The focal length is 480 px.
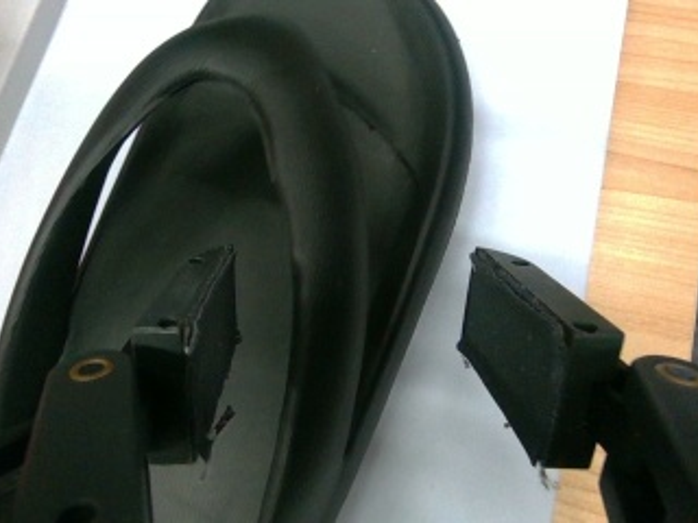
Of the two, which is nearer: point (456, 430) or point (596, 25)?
point (456, 430)

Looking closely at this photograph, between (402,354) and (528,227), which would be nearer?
(402,354)

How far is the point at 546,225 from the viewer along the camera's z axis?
0.579 ft

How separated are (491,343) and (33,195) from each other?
0.590 ft

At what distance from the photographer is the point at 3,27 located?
18.6 centimetres

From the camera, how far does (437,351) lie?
0.544 feet

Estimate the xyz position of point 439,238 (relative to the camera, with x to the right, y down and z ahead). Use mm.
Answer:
(26, -7, 142)

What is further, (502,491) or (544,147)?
(544,147)

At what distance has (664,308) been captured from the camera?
7.25 inches

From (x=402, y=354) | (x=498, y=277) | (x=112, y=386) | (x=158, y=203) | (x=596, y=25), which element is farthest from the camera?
(x=596, y=25)

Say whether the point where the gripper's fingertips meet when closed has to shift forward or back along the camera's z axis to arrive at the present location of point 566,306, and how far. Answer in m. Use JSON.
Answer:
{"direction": "back", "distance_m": 0.033}

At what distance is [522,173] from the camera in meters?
0.181

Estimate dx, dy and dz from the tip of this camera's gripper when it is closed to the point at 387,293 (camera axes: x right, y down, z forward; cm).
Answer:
(1.2, 0.2, 2.3)

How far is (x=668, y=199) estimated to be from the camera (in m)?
0.193

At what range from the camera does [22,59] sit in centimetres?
18.4

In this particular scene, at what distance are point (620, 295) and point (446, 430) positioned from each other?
8.5 cm

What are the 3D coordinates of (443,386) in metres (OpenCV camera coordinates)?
(0.031, 0.042, 0.163)

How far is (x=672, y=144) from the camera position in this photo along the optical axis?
199 mm

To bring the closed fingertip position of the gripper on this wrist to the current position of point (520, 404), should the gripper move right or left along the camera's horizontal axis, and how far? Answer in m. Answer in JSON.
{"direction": "right", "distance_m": 0.031}

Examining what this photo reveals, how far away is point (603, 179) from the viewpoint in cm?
19.5

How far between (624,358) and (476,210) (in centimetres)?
7.5

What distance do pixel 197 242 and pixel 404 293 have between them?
3.01 inches

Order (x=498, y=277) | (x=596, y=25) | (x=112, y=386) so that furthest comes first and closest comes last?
1. (x=596, y=25)
2. (x=498, y=277)
3. (x=112, y=386)

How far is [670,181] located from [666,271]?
36 millimetres

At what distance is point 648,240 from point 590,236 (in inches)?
1.23

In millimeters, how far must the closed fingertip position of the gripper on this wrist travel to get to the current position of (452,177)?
60

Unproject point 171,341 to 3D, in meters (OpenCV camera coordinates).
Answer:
(-0.027, 0.012, 0.070)
